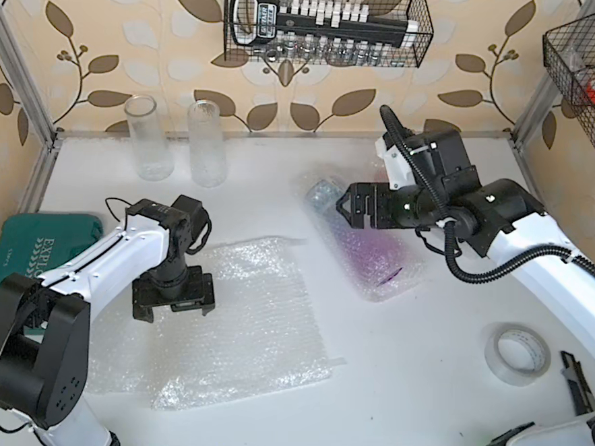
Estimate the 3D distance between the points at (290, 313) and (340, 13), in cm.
54.8
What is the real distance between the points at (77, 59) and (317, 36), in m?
0.56
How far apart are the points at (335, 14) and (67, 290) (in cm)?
61.7
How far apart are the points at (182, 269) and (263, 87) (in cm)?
55.5
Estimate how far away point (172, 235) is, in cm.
64.8
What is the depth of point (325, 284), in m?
0.97
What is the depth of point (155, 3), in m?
0.99
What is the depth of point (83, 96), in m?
1.19
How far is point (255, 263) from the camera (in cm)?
98.8
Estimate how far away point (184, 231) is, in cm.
67.5
